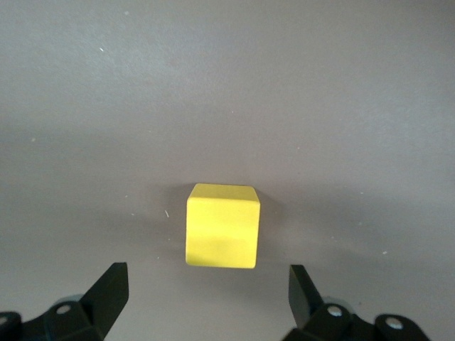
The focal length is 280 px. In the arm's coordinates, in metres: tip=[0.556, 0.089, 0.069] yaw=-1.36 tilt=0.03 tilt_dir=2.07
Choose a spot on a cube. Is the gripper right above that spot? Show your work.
Cube: pixel (221, 225)
Where the gripper would land: (214, 254)
Error right in the picture: about 0.006 m
Error up in the picture: about 0.021 m
Picture right, in the arm's axes = (cos(yaw), sin(yaw)) = (cos(-1.36), sin(-1.36)) = (0.209, -0.978)
Picture up, in the arm's axes = (-sin(yaw), cos(yaw)) = (0.978, 0.209)
Move = error right * picture right + error up * picture up = 0.006 * (0.209, -0.978) + 0.021 * (0.978, 0.209) = (0.022, -0.001) m
New position = tip + move = (0.556, 0.089) + (0.022, -0.001) = (0.578, 0.088) m
Length of the move = sqrt(0.022^2 + (-0.001)^2) = 0.022 m
Lined up (within 0.02 m)? 0.022 >= 0.02, so no
